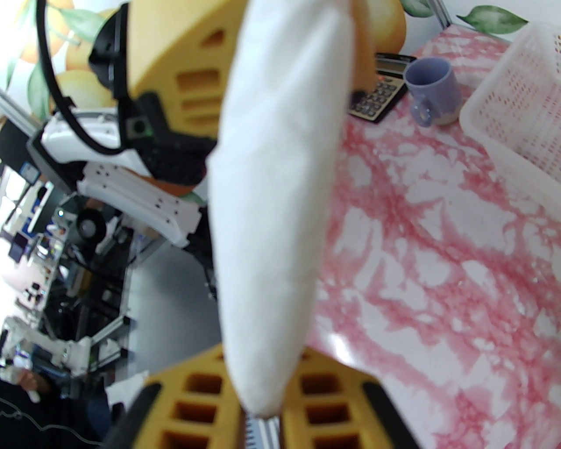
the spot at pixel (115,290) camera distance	309.4 cm
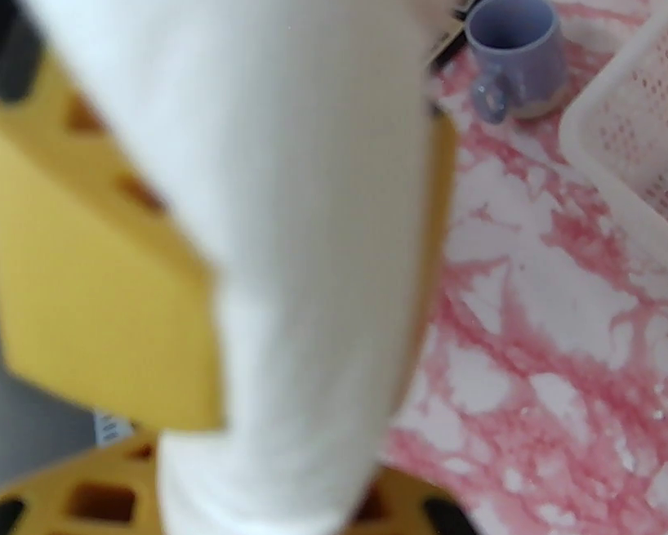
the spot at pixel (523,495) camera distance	32.9 cm
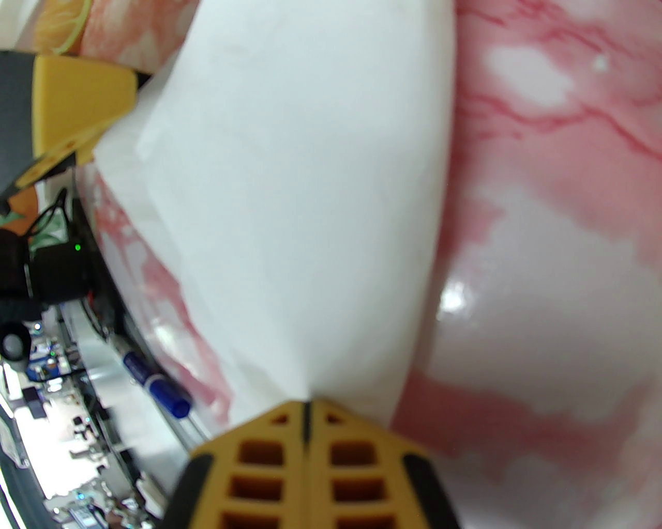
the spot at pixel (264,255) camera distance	9.6 cm
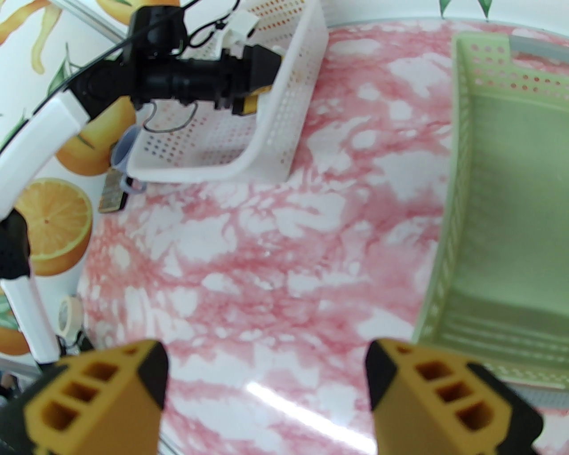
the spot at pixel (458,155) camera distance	17.0 cm
